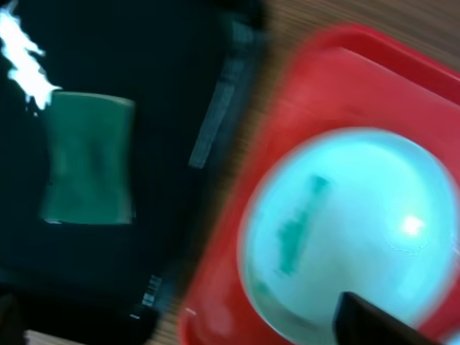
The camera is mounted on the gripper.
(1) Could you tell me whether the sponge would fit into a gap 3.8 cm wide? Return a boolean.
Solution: false
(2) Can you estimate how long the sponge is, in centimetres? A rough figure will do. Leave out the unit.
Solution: 10
